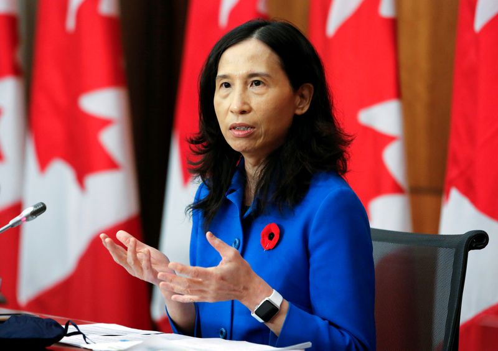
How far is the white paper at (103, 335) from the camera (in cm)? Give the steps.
Edges: (67, 332), (159, 332)
Actual span ≈ 15.0 cm
Span in pixels = 159 - 67 = 92 px
Focal length ≈ 2660 px
Distance = focal length · actual span / span in pixels = 2660 · 15.0 / 92 = 433.7 cm
